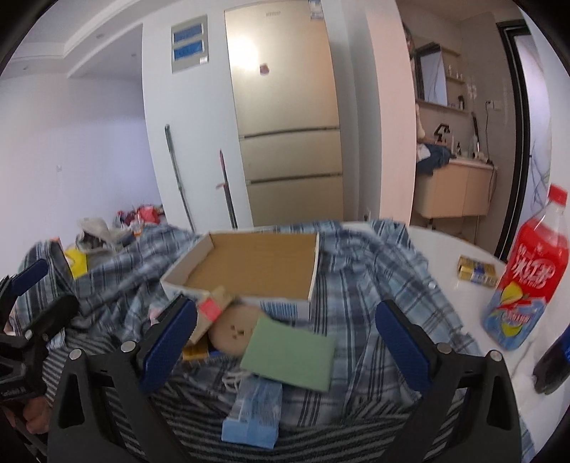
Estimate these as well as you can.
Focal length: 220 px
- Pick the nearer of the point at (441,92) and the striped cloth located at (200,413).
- The striped cloth located at (200,413)
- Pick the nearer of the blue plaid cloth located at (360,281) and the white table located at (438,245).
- The blue plaid cloth
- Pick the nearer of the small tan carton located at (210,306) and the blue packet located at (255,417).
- The blue packet
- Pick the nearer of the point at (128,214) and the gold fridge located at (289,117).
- The gold fridge located at (289,117)
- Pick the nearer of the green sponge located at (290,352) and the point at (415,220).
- The green sponge located at (290,352)
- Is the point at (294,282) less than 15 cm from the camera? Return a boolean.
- False
